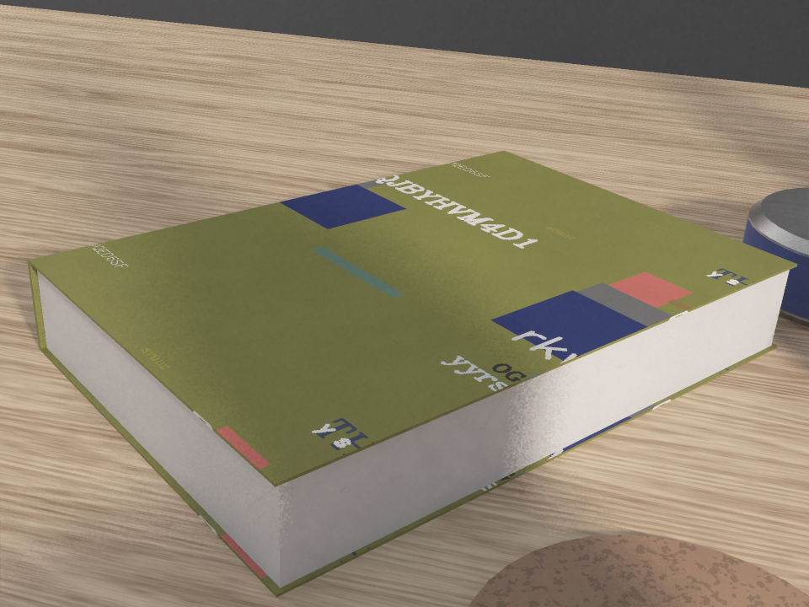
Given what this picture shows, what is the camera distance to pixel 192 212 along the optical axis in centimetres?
48.3

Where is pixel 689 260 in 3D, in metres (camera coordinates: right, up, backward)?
(0.104, 0.016, -0.369)

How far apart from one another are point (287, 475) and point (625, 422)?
0.137 meters

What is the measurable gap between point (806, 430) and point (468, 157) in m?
0.288

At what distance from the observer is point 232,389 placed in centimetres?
27.6

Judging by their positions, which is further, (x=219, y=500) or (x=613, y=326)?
(x=613, y=326)

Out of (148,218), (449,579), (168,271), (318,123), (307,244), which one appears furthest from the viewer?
(318,123)

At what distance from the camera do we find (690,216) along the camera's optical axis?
509 mm

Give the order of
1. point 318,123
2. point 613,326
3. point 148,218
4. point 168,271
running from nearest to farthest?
point 613,326 → point 168,271 → point 148,218 → point 318,123

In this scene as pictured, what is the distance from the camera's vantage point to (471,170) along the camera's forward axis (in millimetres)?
448

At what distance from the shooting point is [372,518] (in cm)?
27.0

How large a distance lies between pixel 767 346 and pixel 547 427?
0.406ft

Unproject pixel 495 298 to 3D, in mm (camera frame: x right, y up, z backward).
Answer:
(30, 2, -334)

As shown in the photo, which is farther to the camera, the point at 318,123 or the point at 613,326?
the point at 318,123

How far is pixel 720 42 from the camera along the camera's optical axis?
111.83 inches

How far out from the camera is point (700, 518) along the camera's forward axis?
0.956 ft

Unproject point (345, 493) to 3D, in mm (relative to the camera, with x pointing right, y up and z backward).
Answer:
(-15, -49, -259)

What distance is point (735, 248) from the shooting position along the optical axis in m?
0.382

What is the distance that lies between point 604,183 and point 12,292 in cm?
30.9

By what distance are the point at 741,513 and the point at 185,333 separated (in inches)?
6.79

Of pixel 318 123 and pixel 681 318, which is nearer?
pixel 681 318

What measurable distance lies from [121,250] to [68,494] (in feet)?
0.323

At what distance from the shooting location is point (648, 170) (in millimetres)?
570
